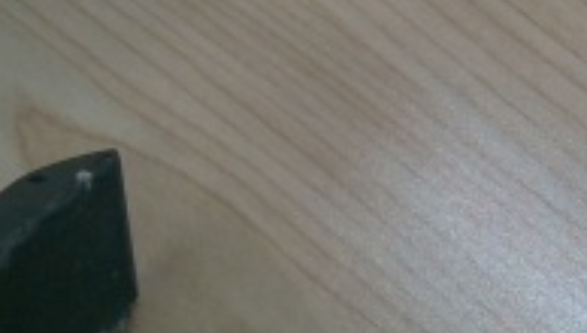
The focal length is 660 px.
**Question:** How far does the camera sit from the point at <71, 83>?
**Answer:** 4.7 inches

**Question:** how far away is the point at <304, 65> from the camera in this shot
**Answer:** 4.5 inches

**Question:** Tell me the distance from the viewpoint to the point at <546, 13>.
**Answer:** 4.4 inches

**Question:** is the point at <246, 286> more distant from the lens than the point at <201, 28>
(Y/N)
**Answer:** N

